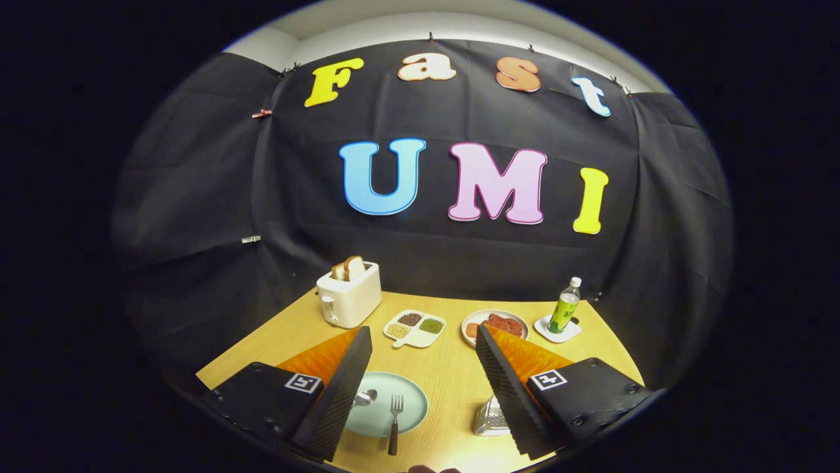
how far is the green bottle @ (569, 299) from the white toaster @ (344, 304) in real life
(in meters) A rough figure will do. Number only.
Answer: 0.62
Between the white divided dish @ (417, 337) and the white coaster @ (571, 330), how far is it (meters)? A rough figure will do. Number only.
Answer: 0.49
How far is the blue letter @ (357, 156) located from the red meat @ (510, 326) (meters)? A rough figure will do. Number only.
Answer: 0.86
